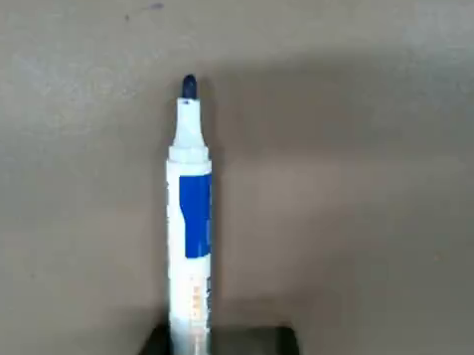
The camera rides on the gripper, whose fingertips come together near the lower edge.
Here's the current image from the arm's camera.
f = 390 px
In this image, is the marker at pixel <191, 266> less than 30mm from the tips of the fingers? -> No.
